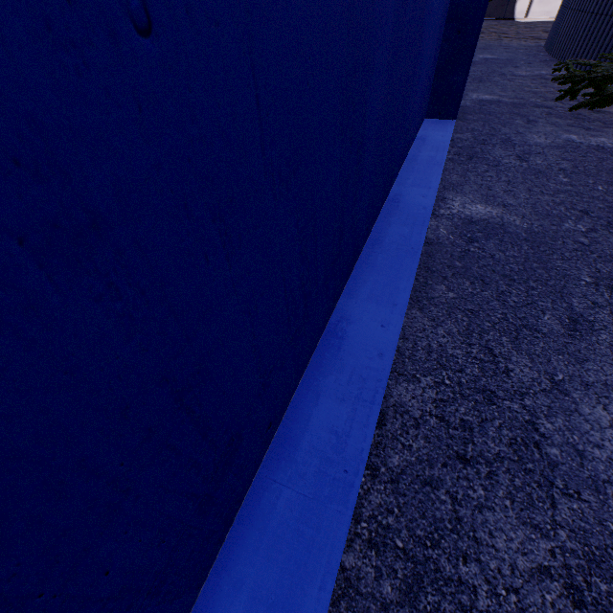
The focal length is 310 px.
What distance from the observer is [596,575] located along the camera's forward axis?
128 centimetres

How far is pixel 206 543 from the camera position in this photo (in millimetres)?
1188

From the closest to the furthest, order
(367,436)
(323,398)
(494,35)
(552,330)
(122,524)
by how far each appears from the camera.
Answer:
(122,524) → (367,436) → (323,398) → (552,330) → (494,35)

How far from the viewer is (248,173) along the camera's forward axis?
32.3 inches

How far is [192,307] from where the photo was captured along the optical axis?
74 centimetres

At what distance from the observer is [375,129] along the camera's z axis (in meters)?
2.07

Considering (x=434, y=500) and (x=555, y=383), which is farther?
(x=555, y=383)

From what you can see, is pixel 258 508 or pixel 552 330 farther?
pixel 552 330

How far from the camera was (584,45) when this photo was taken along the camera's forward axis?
290 inches

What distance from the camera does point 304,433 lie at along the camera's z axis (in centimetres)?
169

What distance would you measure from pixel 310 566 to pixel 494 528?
855 mm

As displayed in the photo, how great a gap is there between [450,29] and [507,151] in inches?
78.8

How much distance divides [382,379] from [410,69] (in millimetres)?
2727

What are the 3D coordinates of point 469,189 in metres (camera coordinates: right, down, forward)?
(1.92, -1.38, 3.61)

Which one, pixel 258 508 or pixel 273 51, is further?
pixel 258 508

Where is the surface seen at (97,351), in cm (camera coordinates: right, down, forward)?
(-36, 8, 53)

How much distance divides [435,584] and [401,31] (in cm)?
310

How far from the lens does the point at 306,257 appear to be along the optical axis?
1.42 meters

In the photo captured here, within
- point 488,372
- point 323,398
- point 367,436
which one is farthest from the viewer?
point 488,372

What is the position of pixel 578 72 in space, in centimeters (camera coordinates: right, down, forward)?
(402, -347, 454)

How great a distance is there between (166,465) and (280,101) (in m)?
1.05

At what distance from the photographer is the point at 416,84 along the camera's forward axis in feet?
10.8

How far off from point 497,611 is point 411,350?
126 centimetres
